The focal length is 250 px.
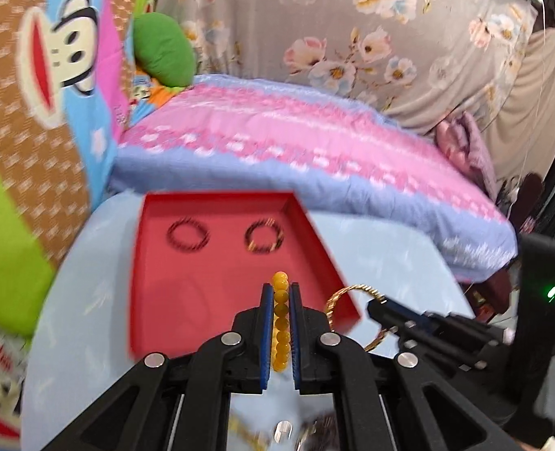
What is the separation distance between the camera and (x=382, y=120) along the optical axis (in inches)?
42.10

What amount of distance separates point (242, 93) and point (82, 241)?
0.787m

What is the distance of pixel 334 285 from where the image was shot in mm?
301

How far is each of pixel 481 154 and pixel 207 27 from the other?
50.93 inches

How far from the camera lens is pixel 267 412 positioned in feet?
0.655

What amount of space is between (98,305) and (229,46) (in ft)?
3.615

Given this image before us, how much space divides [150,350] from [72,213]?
0.231m

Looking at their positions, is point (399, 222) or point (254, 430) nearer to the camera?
point (254, 430)

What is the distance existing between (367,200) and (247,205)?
10.31 inches

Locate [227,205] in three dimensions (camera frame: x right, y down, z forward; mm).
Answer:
(-79, -31, 390)

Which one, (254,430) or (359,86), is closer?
(254,430)

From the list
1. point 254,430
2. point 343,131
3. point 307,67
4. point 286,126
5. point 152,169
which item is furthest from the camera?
point 307,67

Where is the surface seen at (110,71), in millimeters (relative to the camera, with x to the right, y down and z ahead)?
(-333, -306, 345)

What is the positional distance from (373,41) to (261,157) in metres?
0.896

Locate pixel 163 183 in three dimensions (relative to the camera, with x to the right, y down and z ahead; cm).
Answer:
(-22.0, -8.1, 44.7)

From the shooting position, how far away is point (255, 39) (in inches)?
34.22

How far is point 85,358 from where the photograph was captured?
0.599 feet

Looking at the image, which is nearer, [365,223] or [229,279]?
[229,279]

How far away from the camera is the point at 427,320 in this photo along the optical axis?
6.21 inches

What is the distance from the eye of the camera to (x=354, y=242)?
0.419 m

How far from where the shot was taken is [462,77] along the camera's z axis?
830mm

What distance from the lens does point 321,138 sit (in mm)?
672

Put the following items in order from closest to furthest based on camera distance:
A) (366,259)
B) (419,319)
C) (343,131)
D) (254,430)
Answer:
(419,319), (254,430), (366,259), (343,131)
